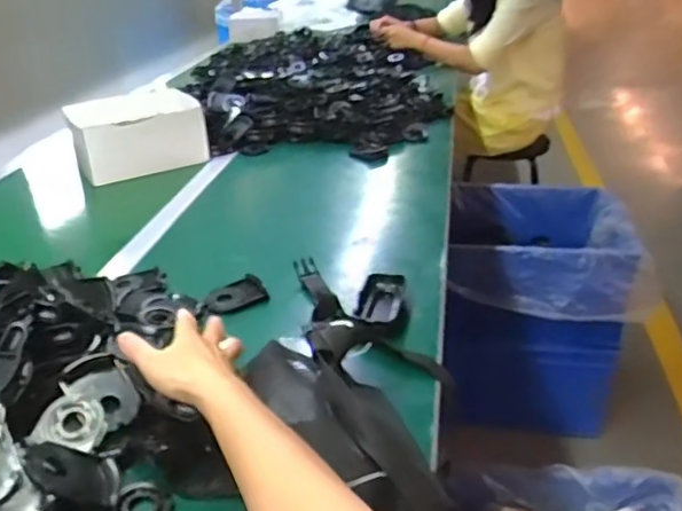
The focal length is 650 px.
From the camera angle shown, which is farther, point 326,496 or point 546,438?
point 546,438

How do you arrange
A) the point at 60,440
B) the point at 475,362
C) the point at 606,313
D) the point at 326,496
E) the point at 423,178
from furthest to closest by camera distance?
the point at 475,362
the point at 606,313
the point at 423,178
the point at 60,440
the point at 326,496

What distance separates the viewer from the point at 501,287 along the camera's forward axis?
157.7 centimetres

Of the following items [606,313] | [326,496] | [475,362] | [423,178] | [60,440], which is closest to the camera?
[326,496]

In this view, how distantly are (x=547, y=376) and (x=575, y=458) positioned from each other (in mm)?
319

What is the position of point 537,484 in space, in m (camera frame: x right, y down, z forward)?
(0.385, 0.451, 1.313)

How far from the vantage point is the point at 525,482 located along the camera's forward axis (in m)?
1.320

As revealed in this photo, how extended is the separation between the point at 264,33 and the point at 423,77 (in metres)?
0.855

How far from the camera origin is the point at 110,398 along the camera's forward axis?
2.001ft

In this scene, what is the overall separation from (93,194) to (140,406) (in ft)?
2.444

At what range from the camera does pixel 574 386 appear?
1.687 m

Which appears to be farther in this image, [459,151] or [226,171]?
[459,151]

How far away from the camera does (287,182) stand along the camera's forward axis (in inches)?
53.61

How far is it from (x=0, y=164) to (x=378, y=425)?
2.086m

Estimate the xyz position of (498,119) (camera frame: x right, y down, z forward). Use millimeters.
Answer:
(485, -421, 2057)

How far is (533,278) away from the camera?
1534mm

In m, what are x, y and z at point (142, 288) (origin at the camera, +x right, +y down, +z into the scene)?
(-0.261, 0.043, 0.841)

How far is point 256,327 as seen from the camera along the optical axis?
817 millimetres

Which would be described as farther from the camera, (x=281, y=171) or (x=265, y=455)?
(x=281, y=171)

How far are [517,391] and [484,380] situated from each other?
0.089 m

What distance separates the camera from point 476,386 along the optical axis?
1.837 metres

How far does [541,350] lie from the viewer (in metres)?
1.644

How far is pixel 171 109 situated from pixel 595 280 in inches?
39.49
